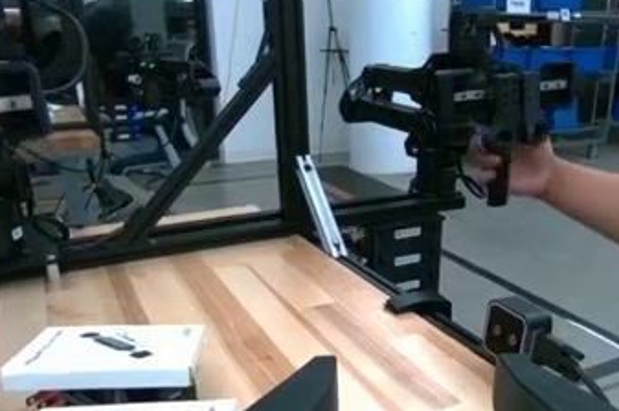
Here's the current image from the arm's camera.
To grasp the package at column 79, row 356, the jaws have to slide left.
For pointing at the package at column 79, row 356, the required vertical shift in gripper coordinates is down.
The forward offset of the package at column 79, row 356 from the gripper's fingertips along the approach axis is 25 centimeters.
